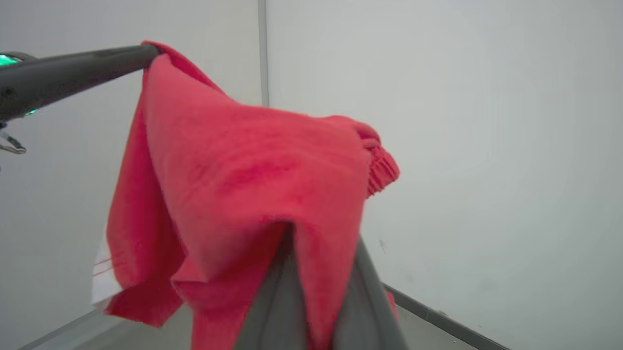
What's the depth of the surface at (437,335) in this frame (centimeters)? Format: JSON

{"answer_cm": 66.6}

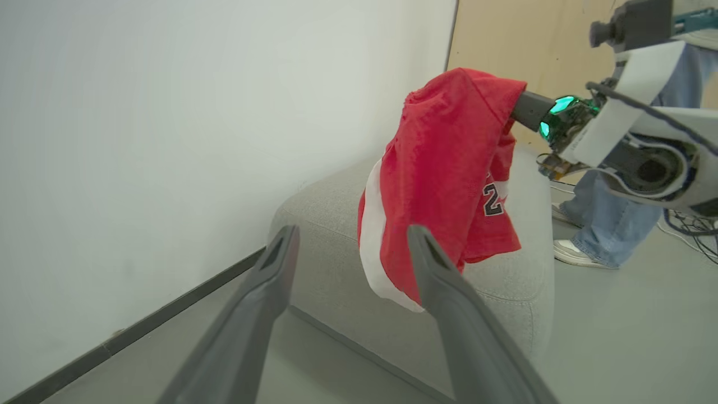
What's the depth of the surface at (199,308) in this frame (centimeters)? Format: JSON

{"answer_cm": 77.3}

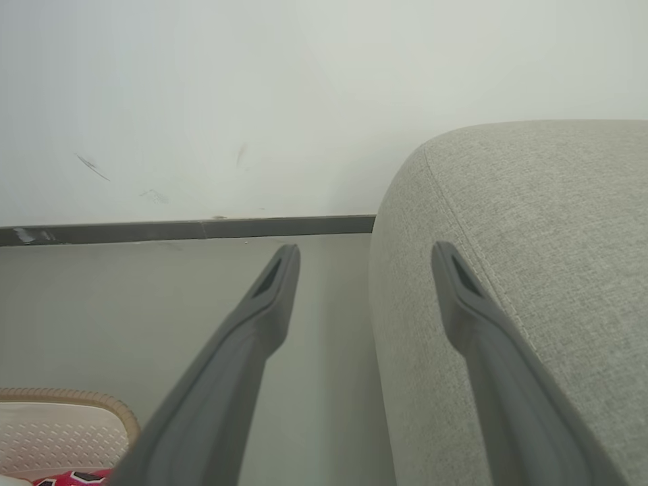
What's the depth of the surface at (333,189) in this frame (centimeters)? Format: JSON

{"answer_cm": 66.2}

